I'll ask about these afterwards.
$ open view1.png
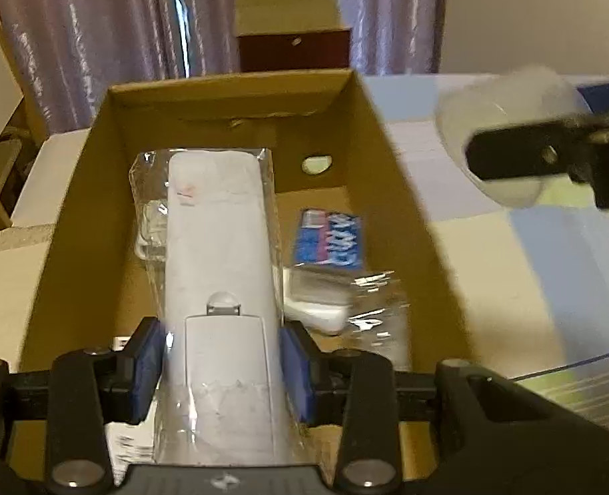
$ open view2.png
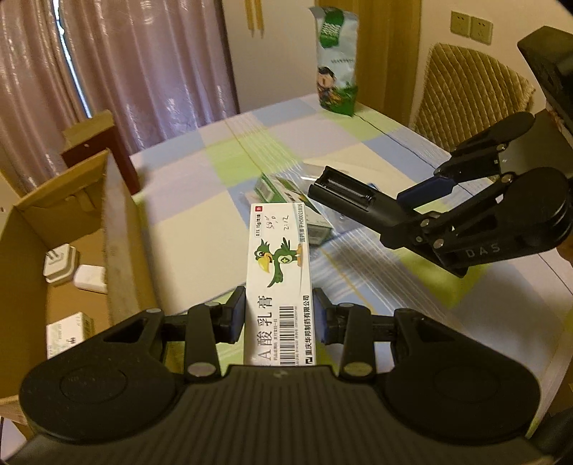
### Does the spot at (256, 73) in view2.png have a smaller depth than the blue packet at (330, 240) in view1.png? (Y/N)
N

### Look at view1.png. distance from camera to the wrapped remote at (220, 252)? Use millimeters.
167

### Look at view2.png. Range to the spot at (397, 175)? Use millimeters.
432

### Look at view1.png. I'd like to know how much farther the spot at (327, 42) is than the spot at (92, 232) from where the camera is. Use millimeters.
94

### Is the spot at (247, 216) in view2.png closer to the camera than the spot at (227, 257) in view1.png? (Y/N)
N

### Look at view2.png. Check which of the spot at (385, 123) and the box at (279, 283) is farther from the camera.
spot at (385, 123)

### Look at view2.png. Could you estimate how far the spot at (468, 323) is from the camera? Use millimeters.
241

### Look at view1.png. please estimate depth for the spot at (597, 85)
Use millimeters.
193

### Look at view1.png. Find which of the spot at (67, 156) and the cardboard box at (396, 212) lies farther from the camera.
spot at (67, 156)

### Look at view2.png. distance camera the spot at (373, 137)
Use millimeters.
522

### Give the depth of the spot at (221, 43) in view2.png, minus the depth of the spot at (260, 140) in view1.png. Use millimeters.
709

